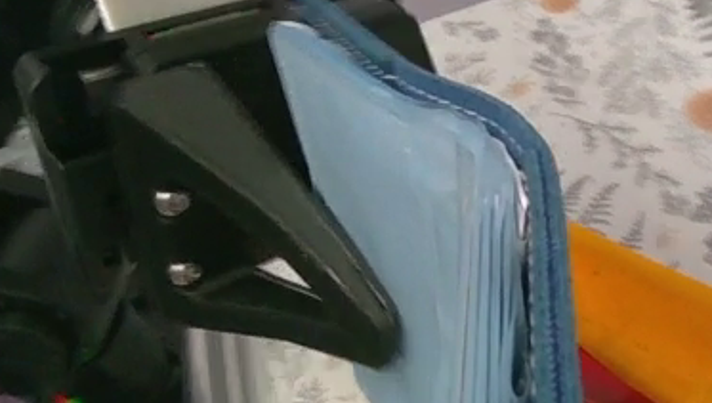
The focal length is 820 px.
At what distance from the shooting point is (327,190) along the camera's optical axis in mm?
162

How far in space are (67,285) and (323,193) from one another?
0.849 feet

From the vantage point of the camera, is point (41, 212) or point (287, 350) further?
point (287, 350)

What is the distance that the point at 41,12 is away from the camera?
0.894 ft

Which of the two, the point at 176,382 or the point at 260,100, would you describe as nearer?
the point at 260,100

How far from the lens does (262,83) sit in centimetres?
19.7

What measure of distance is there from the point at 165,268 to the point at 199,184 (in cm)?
3.4

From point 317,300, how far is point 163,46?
0.218 ft

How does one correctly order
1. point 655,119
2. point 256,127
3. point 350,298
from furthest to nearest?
1. point 655,119
2. point 256,127
3. point 350,298

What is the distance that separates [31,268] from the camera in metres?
0.389

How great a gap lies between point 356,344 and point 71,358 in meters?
0.277

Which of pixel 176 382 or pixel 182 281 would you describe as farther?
pixel 176 382

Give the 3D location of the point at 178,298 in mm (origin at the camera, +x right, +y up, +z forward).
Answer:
(-41, -23, 203)

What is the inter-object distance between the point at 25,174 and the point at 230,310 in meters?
0.255

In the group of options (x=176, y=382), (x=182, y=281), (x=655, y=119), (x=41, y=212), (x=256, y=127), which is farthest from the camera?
(x=655, y=119)

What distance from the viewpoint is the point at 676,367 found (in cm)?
38.8

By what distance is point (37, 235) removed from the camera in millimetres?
400

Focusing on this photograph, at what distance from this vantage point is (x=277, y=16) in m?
0.201

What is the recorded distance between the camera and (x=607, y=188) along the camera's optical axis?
19.79 inches

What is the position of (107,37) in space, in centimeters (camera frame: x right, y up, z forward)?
(-5.5, 3.7, 19.7)

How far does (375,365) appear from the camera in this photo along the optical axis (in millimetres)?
163

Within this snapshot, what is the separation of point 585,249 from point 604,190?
12.9cm

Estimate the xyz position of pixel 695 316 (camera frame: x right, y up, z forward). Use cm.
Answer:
(15.4, -5.2, 35.3)
